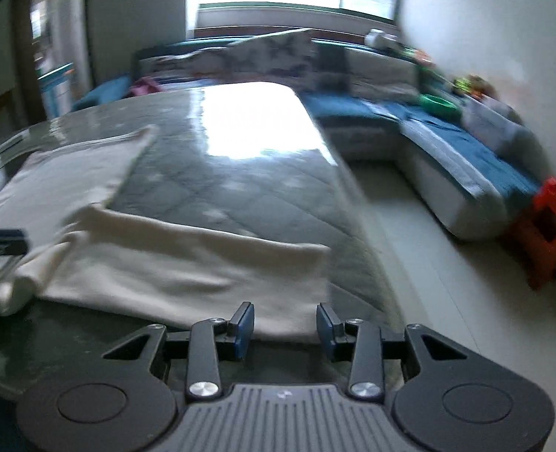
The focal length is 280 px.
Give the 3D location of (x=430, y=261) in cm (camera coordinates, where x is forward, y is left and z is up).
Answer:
(111.2, -69.6, -15.4)

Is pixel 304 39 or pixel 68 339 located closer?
pixel 68 339

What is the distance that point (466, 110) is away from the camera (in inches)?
56.06

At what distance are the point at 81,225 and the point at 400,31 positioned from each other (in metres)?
3.31

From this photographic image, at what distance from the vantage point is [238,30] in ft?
6.16

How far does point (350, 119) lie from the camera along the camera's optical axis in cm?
144.5

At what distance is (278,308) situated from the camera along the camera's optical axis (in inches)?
6.22

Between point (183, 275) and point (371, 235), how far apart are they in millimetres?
164

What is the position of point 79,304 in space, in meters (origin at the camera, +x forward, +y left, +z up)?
(0.161, 0.150, -0.057)

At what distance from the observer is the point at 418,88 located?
1.85 meters

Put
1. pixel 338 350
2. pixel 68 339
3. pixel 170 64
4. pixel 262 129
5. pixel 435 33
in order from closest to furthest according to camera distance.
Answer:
pixel 338 350
pixel 68 339
pixel 262 129
pixel 170 64
pixel 435 33

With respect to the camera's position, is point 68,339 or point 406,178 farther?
point 406,178

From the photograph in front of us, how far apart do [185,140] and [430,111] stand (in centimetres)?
187.2

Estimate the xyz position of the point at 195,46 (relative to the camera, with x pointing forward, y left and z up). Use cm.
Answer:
(158.2, 59.0, 128.1)

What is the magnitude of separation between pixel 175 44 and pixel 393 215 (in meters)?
1.84

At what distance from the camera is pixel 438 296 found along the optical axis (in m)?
0.97

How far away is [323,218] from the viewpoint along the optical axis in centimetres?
24.9

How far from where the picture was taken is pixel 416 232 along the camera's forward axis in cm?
124.6

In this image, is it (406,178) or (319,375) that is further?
(406,178)

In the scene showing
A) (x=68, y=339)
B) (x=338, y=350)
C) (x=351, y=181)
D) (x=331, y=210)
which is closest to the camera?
(x=338, y=350)

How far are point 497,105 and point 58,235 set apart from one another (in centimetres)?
202.2

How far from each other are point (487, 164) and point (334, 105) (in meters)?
0.96

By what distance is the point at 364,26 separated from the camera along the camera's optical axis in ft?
7.25
